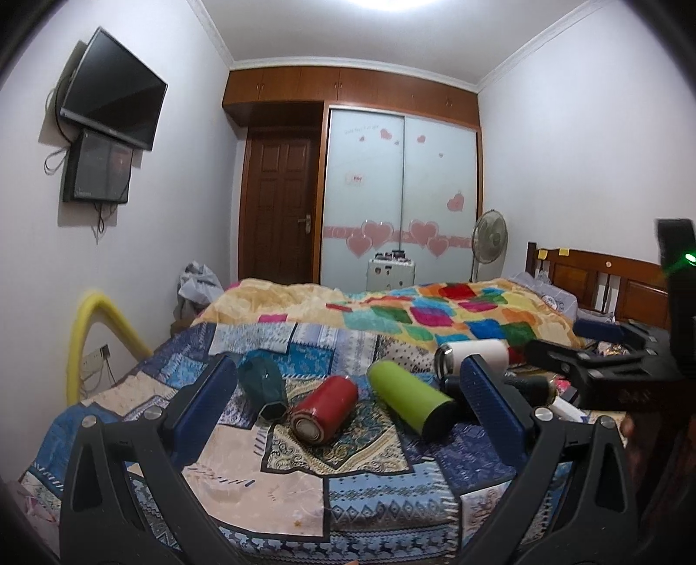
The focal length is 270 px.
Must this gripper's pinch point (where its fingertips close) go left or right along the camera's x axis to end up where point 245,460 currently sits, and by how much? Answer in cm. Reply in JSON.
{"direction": "left", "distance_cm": 12.3}

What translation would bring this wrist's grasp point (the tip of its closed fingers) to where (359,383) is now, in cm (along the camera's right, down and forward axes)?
(2.1, 15.8, 34.1)

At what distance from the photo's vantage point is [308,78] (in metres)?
1.97

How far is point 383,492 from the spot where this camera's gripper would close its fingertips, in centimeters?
20.6

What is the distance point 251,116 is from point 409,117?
160.9cm

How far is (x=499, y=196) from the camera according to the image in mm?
2003

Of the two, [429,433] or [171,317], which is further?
[171,317]

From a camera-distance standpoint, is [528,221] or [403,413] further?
[528,221]

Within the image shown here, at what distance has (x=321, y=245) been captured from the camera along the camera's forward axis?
91.23 inches

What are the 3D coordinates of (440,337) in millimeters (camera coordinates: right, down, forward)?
(301, 187, 824)

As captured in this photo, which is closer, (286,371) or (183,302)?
(286,371)

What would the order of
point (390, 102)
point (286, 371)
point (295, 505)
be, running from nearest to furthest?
point (295, 505)
point (286, 371)
point (390, 102)

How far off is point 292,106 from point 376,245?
1580mm

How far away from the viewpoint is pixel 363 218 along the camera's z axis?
2.30m

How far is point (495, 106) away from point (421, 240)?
5.043ft

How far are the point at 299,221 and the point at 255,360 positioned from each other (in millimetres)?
2594

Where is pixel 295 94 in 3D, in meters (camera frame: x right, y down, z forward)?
(-0.488, -1.705, 2.000)

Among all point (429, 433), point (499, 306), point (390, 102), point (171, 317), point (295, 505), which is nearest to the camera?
point (295, 505)

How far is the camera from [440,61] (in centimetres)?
173.5

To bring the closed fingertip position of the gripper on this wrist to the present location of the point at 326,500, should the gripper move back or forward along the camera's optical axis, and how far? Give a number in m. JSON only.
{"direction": "forward", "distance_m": 0.071}

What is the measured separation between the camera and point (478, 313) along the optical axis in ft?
3.36

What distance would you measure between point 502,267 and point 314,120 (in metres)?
2.35

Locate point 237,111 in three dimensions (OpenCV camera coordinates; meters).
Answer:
(-1.114, -1.700, 2.128)

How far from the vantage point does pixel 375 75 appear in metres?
2.00

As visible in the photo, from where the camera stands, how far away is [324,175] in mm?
2189

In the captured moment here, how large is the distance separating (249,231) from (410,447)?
114.40 inches

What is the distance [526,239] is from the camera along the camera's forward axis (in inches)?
65.96
